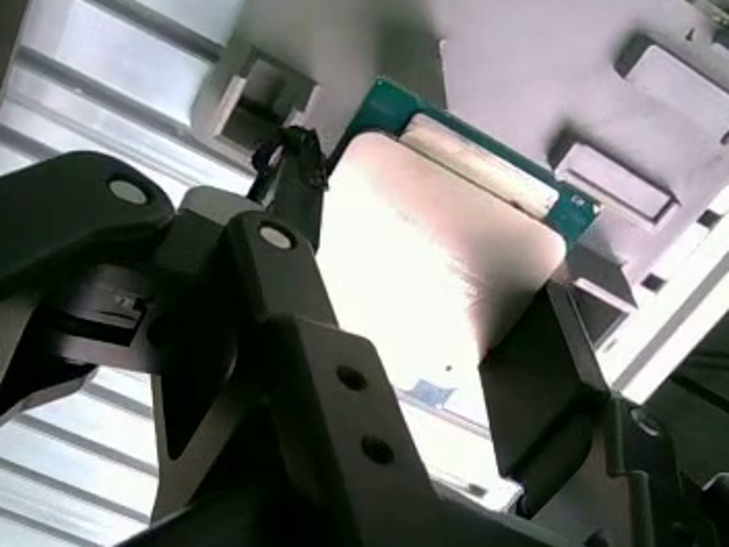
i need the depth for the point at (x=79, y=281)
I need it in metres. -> Somewhere near 0.100 m.
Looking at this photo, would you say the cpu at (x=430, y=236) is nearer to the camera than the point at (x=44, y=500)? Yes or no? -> Yes
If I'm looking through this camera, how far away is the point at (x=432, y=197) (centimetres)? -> 13.8 cm or so.
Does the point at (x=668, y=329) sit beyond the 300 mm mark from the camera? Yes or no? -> Yes
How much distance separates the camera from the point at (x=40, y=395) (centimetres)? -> I'd estimate 10.3 cm.
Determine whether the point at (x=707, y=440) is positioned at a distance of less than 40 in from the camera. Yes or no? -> No
